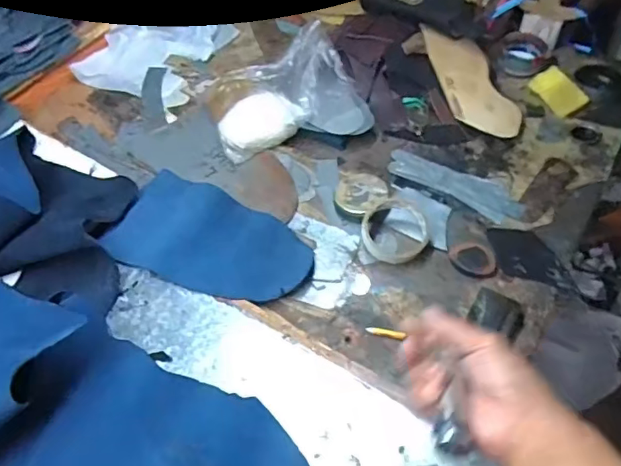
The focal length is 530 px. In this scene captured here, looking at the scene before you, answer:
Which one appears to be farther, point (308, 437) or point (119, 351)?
point (119, 351)

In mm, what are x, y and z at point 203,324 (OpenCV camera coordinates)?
(-128, 110, 630)

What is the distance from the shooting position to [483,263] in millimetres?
663

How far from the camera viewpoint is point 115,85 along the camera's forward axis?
0.94m

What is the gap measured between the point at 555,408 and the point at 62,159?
28.29 inches

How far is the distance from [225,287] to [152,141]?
329mm

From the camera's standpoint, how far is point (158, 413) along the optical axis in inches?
22.18

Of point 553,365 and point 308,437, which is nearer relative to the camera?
point 308,437

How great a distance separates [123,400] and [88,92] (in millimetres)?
593

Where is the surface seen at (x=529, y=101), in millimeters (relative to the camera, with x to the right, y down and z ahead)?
(369, -222, 891)

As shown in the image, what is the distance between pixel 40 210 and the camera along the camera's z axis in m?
0.68

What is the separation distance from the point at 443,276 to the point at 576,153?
1.060 feet

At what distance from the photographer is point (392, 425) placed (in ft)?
1.73

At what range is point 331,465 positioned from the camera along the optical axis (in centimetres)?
51.2

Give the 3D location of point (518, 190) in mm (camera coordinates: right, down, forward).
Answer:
(302, -62, 767)

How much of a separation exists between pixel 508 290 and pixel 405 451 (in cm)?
24.3

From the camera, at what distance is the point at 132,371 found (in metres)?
0.60

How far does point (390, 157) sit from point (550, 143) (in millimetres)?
248

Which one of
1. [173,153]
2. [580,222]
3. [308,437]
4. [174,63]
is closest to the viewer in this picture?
[308,437]

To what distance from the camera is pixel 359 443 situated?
52.1 cm

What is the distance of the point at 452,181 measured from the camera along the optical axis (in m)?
0.78

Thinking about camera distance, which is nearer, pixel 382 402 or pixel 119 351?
pixel 382 402

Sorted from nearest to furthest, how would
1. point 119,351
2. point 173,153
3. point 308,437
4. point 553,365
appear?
point 308,437
point 119,351
point 173,153
point 553,365
